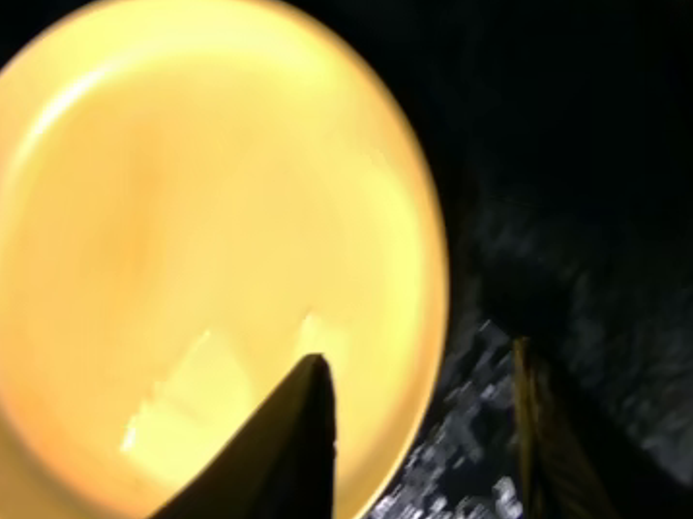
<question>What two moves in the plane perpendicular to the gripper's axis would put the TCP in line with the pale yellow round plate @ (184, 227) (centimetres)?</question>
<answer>left 7.6; down 3.4</answer>
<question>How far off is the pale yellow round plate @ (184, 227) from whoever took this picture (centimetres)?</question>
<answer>21.1</answer>
